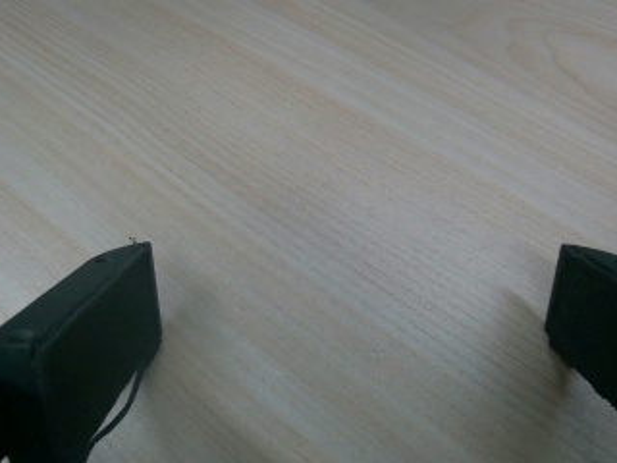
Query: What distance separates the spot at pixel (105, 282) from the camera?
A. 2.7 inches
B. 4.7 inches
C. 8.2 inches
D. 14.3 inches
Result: A. 2.7 inches
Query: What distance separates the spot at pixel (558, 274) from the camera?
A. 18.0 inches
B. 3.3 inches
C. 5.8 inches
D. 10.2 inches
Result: B. 3.3 inches
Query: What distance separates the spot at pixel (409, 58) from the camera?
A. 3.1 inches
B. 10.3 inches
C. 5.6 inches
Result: C. 5.6 inches
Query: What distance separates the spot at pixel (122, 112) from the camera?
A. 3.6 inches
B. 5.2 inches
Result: B. 5.2 inches
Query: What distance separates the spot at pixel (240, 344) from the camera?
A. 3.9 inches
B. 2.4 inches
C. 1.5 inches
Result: A. 3.9 inches
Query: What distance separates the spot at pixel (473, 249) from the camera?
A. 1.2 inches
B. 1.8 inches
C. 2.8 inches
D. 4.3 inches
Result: D. 4.3 inches
